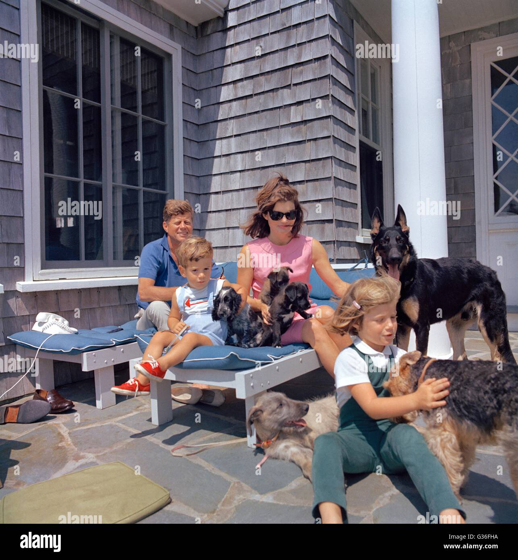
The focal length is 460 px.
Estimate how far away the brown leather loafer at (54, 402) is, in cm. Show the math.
Opposite edges: (36, 389), (67, 411)
Real size ~ 31.2 cm
Size in the image = sqrt((67 - 36)**2 + (411 - 389)**2) = 38 px
Depth = focal length * real size / size in the image = 460 * 31.2 / 38 = 377.7 cm
